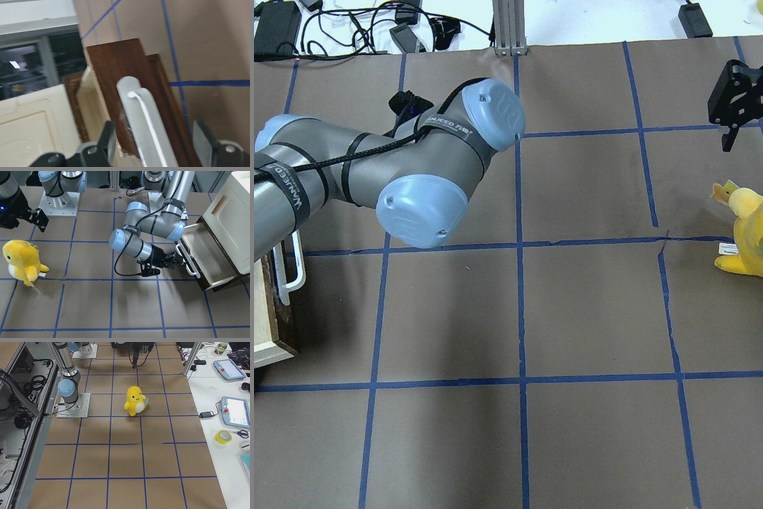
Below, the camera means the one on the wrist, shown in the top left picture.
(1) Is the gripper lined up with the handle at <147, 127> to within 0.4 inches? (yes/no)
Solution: No.
